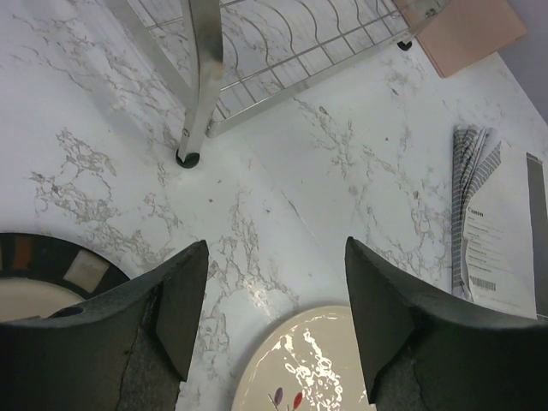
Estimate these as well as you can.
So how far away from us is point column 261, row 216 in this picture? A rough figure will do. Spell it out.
Thirty-five centimetres

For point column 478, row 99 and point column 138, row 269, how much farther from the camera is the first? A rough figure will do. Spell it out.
Twenty-four centimetres

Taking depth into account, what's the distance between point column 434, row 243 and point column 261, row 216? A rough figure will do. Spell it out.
Twenty-three centimetres

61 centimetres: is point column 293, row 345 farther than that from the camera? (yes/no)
No

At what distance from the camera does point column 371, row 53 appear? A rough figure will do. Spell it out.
Forty-five centimetres

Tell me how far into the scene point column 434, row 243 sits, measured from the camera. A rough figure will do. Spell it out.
Forty-three centimetres

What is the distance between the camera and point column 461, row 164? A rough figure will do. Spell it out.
Forty-six centimetres

